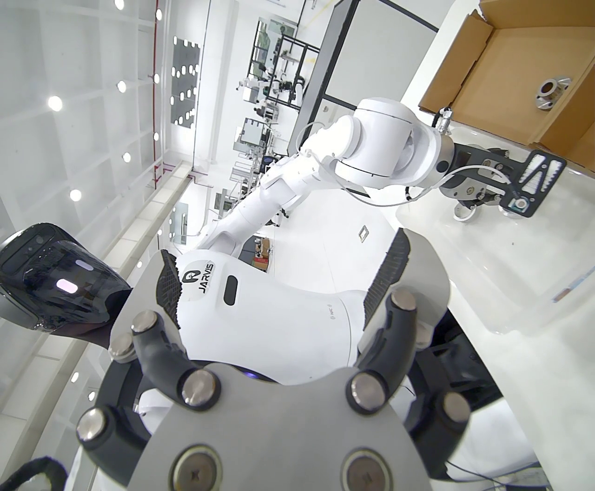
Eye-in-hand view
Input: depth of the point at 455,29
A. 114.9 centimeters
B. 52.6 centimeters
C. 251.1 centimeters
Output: B
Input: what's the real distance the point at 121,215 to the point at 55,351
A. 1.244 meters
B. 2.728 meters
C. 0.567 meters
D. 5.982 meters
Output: B
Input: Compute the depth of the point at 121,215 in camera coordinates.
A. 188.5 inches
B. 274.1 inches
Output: A
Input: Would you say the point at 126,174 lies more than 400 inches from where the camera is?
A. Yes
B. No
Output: B
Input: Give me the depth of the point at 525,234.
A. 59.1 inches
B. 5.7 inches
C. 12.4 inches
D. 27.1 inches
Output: C
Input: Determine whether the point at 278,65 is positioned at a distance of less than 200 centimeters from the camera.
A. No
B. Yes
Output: A
